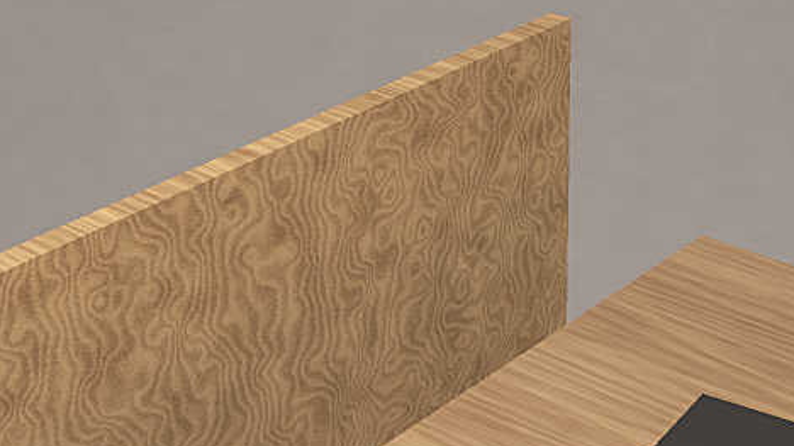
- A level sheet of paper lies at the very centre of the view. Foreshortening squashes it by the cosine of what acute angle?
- 63 degrees.
